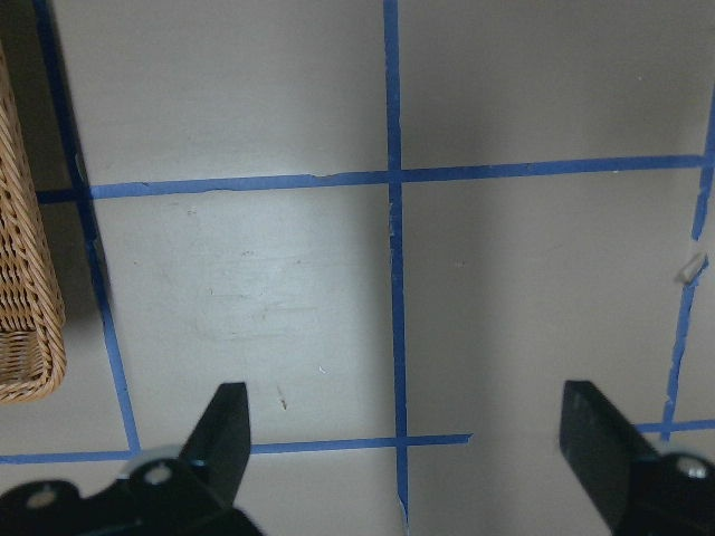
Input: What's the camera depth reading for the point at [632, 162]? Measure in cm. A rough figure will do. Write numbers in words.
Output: Forty centimetres.
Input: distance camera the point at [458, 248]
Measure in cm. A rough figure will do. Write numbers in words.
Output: Forty-one centimetres.
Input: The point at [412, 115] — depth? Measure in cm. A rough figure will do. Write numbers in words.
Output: Thirty-eight centimetres.
